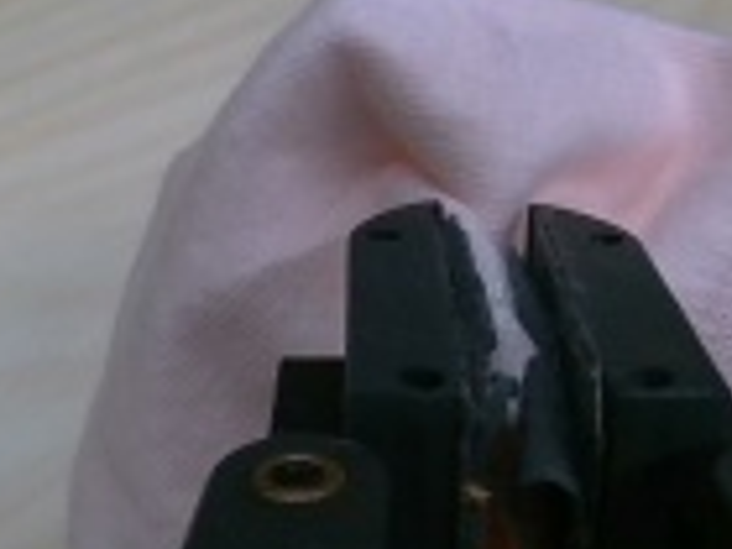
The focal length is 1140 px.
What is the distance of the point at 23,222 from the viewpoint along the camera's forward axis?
196mm

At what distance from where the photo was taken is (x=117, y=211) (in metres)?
0.199

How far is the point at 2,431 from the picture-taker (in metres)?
0.179

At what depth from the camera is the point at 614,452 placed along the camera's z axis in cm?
7.7

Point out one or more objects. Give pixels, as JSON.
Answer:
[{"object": "sock", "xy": [640, 180]}]

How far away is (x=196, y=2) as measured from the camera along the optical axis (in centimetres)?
22.1

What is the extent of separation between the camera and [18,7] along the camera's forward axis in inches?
8.45
